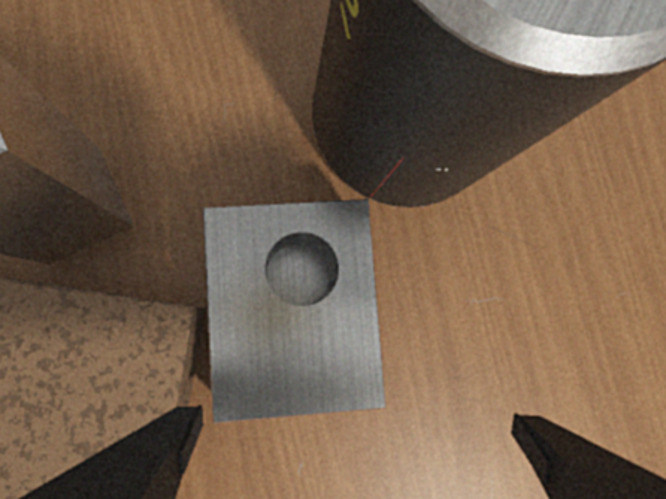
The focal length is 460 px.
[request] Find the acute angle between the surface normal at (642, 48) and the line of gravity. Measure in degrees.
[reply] 45 degrees.
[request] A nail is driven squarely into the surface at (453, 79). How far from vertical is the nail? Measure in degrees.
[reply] 90 degrees.
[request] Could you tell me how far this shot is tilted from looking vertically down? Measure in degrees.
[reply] 10 degrees.
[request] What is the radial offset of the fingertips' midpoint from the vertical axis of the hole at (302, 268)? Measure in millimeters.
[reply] 38mm.
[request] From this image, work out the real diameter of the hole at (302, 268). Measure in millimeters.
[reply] 24mm.
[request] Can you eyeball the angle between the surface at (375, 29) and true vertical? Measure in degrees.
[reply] 0 degrees.
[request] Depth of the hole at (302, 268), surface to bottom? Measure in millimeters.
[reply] 28mm.
